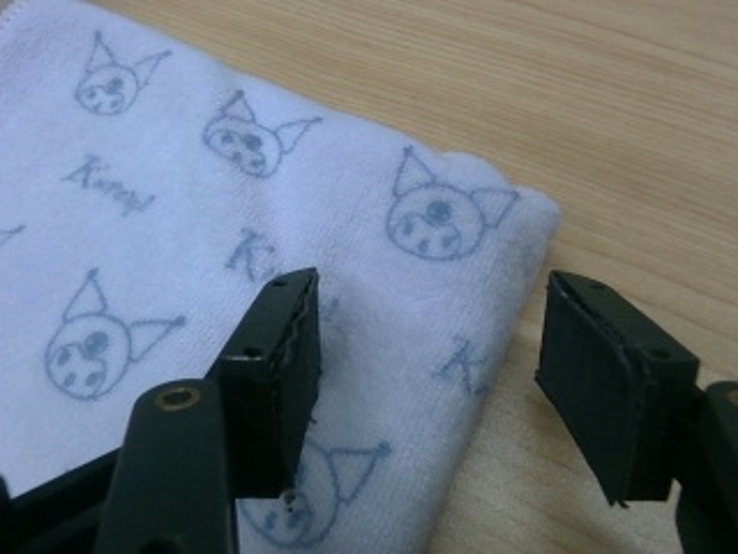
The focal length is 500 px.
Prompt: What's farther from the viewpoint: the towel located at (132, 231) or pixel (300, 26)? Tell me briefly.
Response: For the towel located at (132, 231) versus pixel (300, 26), the deeper object is pixel (300, 26).

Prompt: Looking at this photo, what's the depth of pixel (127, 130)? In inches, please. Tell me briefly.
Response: From where the picture was taken, pixel (127, 130) is about 5 inches away.

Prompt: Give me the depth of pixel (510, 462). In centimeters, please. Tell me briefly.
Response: The camera is separated from pixel (510, 462) by 11 centimeters.

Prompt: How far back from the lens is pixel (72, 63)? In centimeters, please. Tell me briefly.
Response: The camera is separated from pixel (72, 63) by 15 centimeters.

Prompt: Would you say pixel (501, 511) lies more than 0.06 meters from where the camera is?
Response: Yes

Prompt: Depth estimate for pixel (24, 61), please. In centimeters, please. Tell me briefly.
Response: Pixel (24, 61) sits 15 centimeters from the camera.

